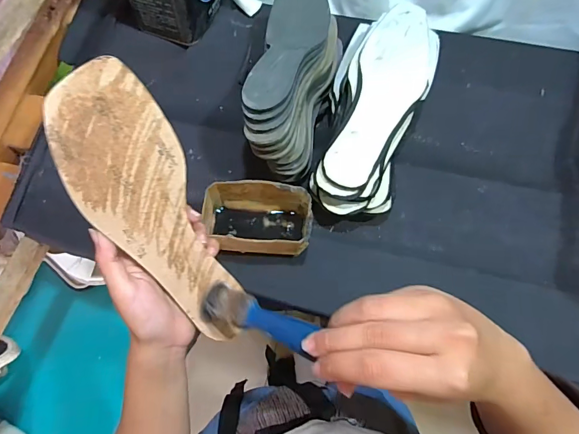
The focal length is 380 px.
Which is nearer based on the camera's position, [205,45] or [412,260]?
[412,260]

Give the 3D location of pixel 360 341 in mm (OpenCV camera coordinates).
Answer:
(39, 69, 218)

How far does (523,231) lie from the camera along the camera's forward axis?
0.507 m

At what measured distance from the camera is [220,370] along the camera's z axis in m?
1.304

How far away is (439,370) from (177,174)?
0.720 feet

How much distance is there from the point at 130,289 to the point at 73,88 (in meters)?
0.146

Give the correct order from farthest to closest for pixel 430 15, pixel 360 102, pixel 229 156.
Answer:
1. pixel 430 15
2. pixel 229 156
3. pixel 360 102

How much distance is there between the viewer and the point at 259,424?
435 millimetres

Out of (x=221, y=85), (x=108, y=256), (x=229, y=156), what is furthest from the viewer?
(x=221, y=85)

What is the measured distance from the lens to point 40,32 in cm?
57.9

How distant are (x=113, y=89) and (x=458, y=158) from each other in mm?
466

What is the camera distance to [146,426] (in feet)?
1.055

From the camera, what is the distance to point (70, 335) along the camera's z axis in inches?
28.85

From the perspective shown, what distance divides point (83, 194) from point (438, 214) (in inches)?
16.60

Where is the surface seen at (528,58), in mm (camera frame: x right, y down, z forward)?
(345, -232, 590)

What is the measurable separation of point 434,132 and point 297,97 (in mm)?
247

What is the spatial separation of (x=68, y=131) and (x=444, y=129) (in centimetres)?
50.3

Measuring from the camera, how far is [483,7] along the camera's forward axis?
771 mm

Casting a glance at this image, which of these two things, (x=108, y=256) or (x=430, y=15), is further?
(x=430, y=15)

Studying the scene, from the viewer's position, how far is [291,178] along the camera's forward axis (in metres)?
0.508

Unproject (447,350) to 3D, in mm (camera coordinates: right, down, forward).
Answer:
(81, 69, 206)

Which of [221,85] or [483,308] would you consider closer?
[483,308]

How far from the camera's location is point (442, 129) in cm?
57.7
